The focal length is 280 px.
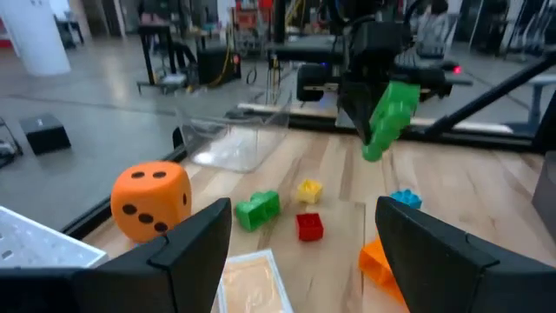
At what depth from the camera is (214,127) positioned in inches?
19.73

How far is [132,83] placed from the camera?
442.7 cm

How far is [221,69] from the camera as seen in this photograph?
4.110 meters

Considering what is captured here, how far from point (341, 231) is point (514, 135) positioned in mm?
529

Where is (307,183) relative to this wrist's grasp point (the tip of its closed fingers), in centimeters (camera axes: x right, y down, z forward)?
(3.4, 2.1, 34.2)

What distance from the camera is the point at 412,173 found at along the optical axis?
20.42 inches

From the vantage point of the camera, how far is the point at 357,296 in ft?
0.959

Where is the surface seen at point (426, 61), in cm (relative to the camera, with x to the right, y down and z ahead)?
(64.9, -43.6, 124.8)

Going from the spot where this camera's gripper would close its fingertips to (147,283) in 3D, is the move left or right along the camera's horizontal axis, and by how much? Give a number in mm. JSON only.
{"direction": "left", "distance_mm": 34}

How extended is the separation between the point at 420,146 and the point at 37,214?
2130 mm

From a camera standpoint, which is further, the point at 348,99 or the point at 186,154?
the point at 186,154

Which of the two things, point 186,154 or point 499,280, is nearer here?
point 499,280

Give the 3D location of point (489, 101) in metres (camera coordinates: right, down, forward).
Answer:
(0.429, -0.119, 0.573)

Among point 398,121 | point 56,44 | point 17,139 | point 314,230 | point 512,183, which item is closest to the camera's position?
point 398,121

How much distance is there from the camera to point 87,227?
0.376 m

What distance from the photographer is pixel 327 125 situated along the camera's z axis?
0.696 m

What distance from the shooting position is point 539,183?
1.402 feet

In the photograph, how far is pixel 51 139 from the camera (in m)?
2.441

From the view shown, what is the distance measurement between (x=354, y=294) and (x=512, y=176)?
1.372 ft

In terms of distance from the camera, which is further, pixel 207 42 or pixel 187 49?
pixel 207 42

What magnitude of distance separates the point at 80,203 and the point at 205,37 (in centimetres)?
365.6

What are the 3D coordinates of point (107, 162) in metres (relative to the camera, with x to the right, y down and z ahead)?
(-1.422, 0.025, 2.293)

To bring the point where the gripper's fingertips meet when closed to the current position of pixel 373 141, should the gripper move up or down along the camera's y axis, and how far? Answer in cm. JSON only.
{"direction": "up", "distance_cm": 4.0}

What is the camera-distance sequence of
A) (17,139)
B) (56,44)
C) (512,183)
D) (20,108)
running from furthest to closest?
(56,44), (20,108), (17,139), (512,183)

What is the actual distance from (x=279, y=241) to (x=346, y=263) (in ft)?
0.288

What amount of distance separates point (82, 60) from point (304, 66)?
20.346ft

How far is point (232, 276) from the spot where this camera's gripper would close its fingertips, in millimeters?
221
